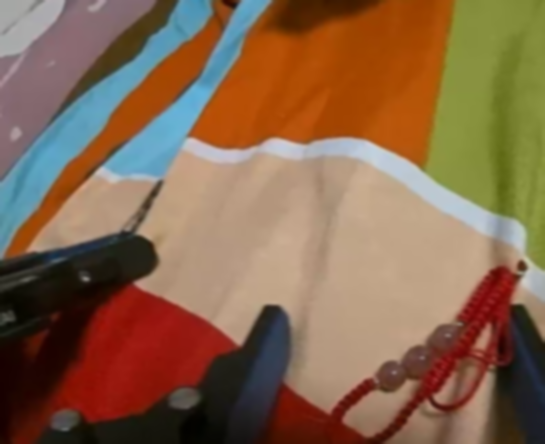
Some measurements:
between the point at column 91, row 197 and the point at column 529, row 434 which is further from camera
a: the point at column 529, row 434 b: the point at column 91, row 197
b

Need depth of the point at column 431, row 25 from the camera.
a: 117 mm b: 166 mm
b

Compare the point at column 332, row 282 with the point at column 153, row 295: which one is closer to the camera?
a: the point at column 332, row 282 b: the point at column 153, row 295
a

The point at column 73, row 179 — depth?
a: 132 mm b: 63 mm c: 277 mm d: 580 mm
d

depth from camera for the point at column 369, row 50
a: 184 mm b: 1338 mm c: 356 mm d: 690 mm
a

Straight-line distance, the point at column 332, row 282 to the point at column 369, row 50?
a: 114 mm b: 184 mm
a

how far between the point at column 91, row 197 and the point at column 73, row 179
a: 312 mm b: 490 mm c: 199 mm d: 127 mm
a

